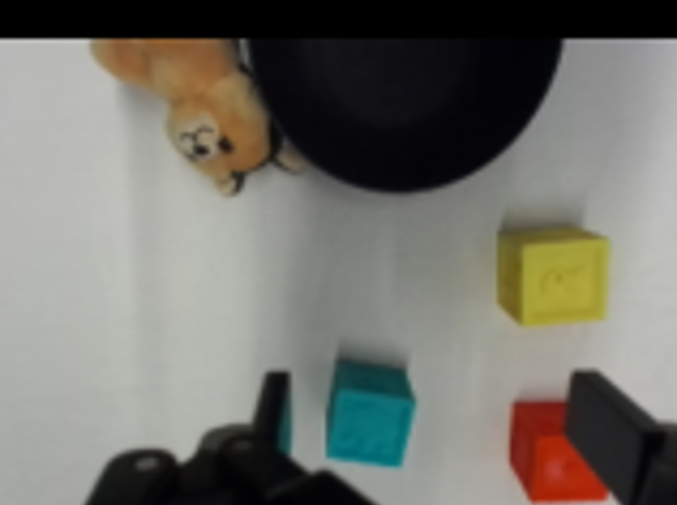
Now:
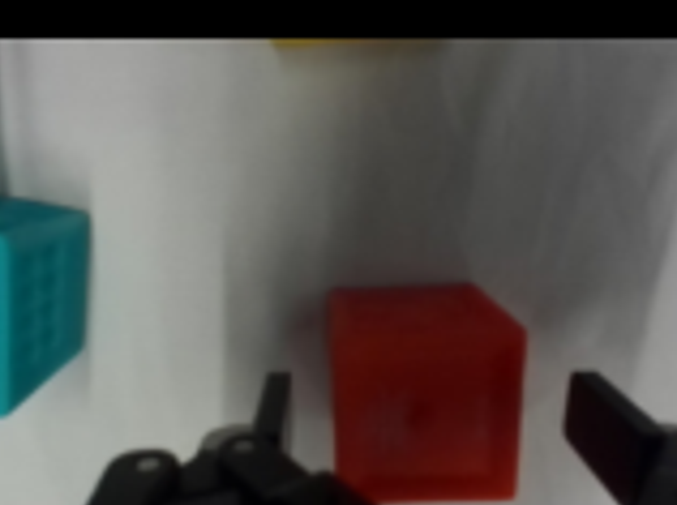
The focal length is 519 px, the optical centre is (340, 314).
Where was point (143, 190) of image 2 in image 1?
[432, 360]
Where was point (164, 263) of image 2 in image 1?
[437, 390]
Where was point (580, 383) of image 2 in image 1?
on the gripper
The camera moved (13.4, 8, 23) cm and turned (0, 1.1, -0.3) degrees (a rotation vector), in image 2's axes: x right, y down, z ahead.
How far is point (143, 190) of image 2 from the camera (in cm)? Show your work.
In image 1: (432, 360)
Lens distortion: small
Without the rotation = (432, 360) rotated by (0, -1.1, 0.3) degrees = (422, 360)
Disparity in x = 422 − 143 = 279 px
Pixels from centre = 422 − 340 = 82 px
Depth = (focal length × move right − pixels from centre × move ahead) / disparity = (519 × 13.4 − 82 × 23) / 279 = (6954.6 − 1886) / 279 = 5068.6 / 279 = 18.2 cm
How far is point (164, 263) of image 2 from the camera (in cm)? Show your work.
In image 1: (437, 390)
Lens distortion: small
Without the rotation = (437, 390) rotated by (0, -1.1, 0.3) degrees = (426, 390)
Disparity in x = 426 − 164 = 262 px
Pixels from centre = 426 − 340 = 86 px
Depth = (focal length × move right − pixels from centre × move ahead) / disparity = (519 × 13.4 − 86 × 23) / 262 = (6954.6 − 1978) / 262 = 4976.6 / 262 = 19.0 cm
